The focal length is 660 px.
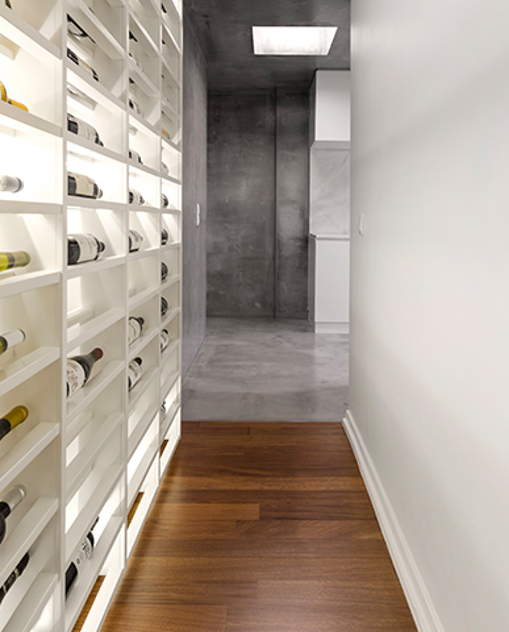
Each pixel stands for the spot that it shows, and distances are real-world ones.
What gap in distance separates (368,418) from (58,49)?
2146mm

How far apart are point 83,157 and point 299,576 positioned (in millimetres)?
1451

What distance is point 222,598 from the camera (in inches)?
84.0

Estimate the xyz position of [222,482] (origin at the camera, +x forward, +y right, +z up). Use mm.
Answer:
(2979, -126, -677)

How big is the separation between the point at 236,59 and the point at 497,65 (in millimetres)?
5264

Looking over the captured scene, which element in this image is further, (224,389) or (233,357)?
(233,357)

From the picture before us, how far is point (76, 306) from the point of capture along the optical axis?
2.00m

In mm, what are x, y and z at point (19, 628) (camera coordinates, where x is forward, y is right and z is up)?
(1298, -406, -528)

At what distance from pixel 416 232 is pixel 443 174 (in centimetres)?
36

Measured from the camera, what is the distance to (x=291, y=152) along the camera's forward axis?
7.46 meters

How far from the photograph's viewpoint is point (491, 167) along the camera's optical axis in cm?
125

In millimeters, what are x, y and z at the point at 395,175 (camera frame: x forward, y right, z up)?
(2269, 499, 498)

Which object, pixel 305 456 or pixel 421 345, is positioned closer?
pixel 421 345

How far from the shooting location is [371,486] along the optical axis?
2814 millimetres

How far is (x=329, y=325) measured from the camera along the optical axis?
22.3 ft

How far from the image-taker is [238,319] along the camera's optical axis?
25.3ft

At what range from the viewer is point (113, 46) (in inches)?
70.3

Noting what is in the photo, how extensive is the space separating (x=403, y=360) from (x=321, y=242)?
4.68 m

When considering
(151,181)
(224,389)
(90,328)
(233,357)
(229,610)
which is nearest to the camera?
(90,328)

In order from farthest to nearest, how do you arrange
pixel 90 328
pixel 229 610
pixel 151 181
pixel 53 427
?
pixel 151 181 → pixel 229 610 → pixel 90 328 → pixel 53 427

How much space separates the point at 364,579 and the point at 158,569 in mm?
654

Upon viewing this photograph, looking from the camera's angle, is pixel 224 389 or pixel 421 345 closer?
pixel 421 345

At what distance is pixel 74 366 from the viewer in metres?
1.64
